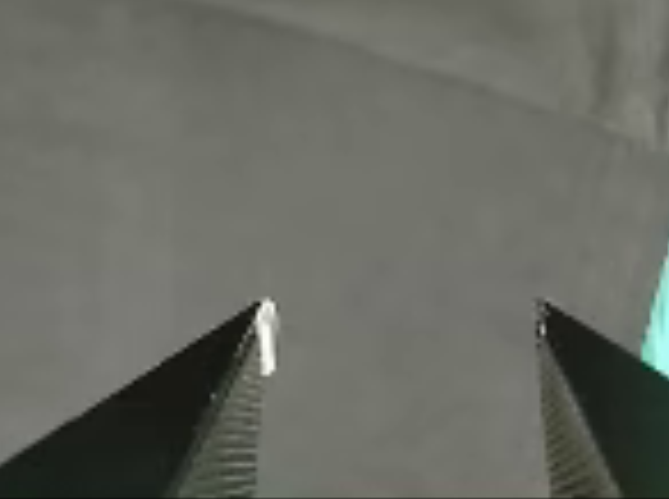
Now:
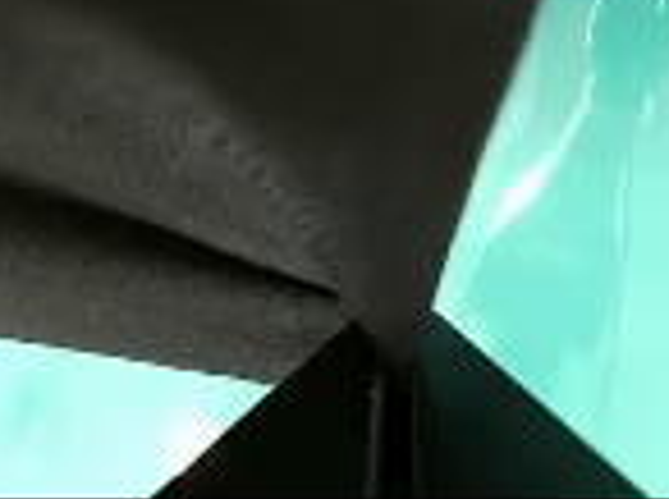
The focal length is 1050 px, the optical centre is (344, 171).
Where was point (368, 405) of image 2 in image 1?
on the gripper
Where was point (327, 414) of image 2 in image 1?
on the gripper
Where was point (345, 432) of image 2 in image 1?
on the gripper
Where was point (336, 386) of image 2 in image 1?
on the gripper
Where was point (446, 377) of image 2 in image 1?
on the gripper
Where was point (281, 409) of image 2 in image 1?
on the gripper
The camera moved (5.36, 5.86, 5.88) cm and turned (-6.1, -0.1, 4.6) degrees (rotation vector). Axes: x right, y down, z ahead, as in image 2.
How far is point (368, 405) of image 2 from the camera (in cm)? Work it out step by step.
Same point in image 1: it moves with the camera, so can't triangulate
Estimated depth: about 13.1 cm
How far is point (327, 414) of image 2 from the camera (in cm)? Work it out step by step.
Same point in image 1: it moves with the camera, so can't triangulate
Estimated depth: about 12.4 cm
